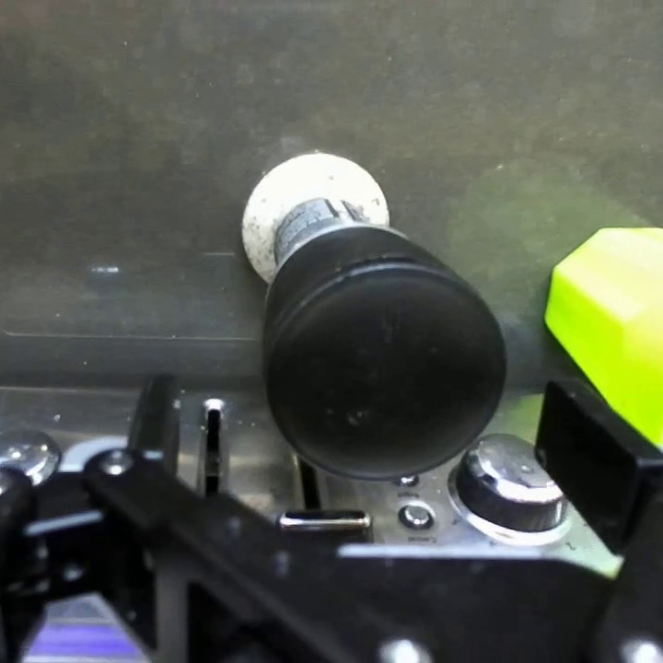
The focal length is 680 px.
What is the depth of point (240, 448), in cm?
25.0
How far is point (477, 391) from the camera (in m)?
0.156
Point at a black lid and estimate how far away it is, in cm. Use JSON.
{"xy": [382, 342], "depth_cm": 15.1}
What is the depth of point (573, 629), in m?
0.083
